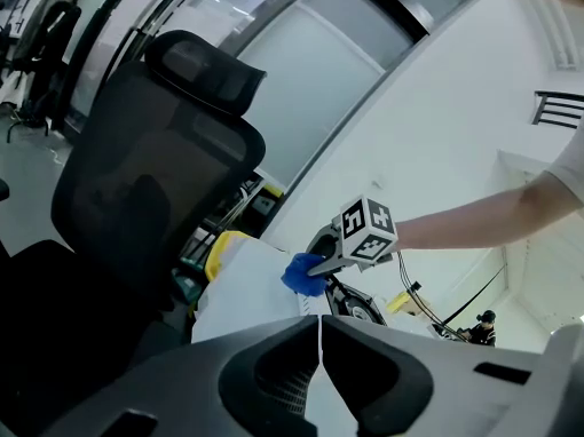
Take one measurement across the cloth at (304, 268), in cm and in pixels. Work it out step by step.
True size ≈ 9.0 cm
Endpoints: (304, 253), (304, 295)
Apparent size = 295 - 253 = 42 px
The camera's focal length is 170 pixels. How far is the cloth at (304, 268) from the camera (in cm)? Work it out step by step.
Distance from the camera = focal length × true size / apparent size = 170 × 9.0 / 42 = 36.4 cm
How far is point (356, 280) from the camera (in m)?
1.433
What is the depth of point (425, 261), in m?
1.520
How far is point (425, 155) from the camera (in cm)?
104.3
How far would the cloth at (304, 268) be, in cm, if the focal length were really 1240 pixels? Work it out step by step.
Distance from the camera = focal length × true size / apparent size = 1240 × 9.0 / 42 = 265.7 cm
